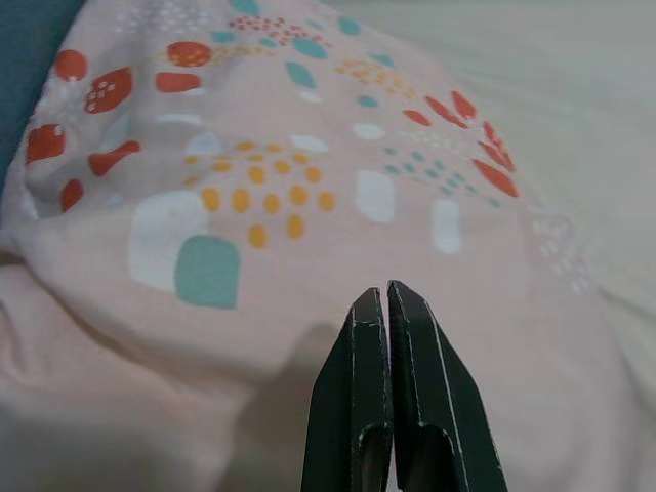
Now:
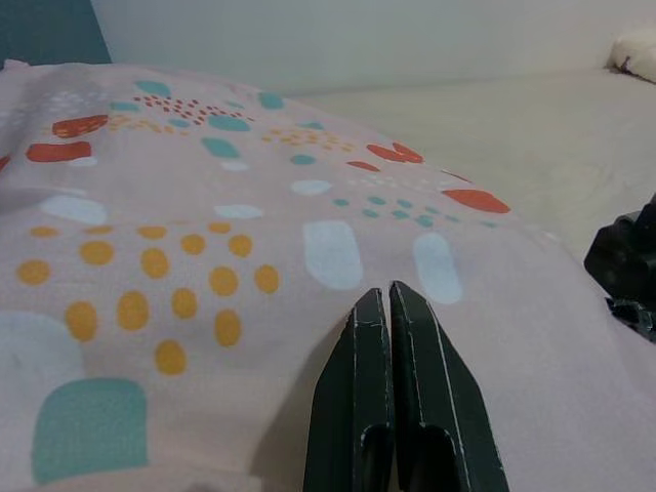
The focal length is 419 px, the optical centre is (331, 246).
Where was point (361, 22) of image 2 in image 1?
out of view
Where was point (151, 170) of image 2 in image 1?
[220, 103]
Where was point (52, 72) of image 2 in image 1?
out of view
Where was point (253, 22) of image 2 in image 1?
out of view
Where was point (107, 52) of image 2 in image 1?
out of view
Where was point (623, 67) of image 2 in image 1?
out of view
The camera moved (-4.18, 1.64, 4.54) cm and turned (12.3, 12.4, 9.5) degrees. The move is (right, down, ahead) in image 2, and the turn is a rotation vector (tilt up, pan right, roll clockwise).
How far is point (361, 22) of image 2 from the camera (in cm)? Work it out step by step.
In image 1: out of view, so can't triangulate
Depth by eye ≈ 85.1 cm
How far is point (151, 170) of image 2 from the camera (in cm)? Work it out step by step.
In image 1: (220, 103)
Lens distortion: small
With the camera's turn undone = (220, 103) rotated by (-12.3, -12.4, -9.5) degrees = (107, 218)
Disparity in y = 218 - 170 = 48 px
Pixels from centre = 218 - 246 = -28 px
Depth = (focal length · move down - pixels from centre · move ahead) / disparity = (419 · 1.64 - (-28) · 4.54) / 48 = (687.16 - (-127.12)) / 48 = 814.28 / 48 = 17.0 cm
